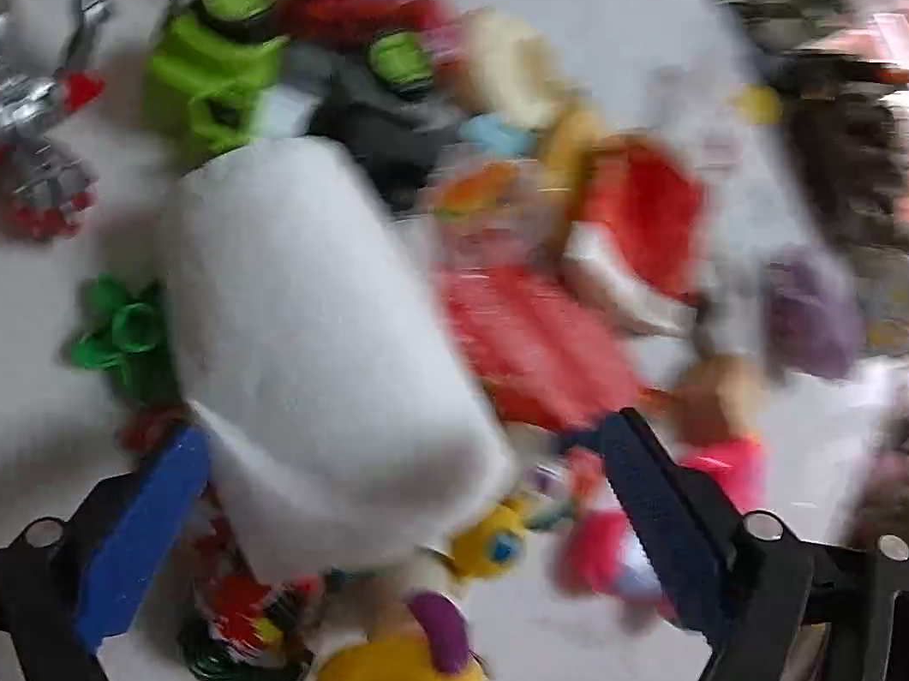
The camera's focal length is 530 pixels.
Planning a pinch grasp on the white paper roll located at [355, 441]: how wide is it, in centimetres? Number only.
6.3
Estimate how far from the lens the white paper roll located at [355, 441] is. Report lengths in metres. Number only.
0.111
